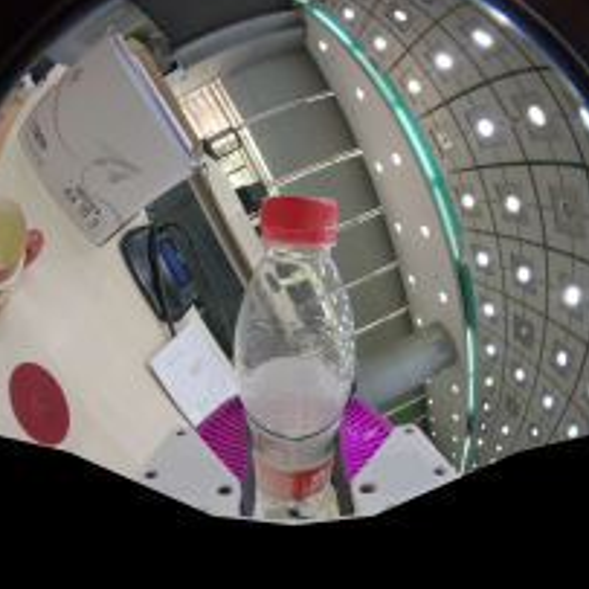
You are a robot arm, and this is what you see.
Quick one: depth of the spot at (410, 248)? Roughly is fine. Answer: Approx. 4.61 metres.
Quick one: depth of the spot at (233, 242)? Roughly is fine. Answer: Approx. 1.57 metres.
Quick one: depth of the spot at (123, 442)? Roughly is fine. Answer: Approx. 0.22 metres.
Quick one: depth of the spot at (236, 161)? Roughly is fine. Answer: Approx. 4.22 metres.
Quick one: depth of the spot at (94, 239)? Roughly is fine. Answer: Approx. 0.31 metres.
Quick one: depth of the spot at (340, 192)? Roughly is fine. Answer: Approx. 4.88 metres.
